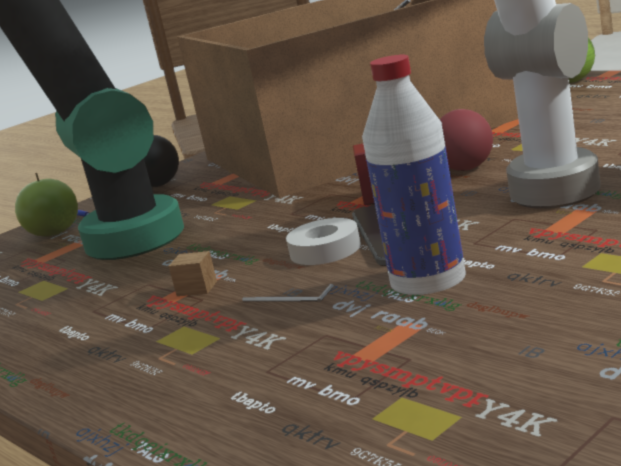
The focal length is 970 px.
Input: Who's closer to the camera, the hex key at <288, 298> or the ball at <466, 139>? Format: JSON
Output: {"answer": "hex key"}
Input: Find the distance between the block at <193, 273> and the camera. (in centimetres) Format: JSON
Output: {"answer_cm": 87.3}
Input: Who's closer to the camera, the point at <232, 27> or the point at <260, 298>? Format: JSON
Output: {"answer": "point at <260, 298>"}
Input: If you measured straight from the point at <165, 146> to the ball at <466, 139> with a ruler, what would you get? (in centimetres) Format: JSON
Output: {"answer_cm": 40.1}
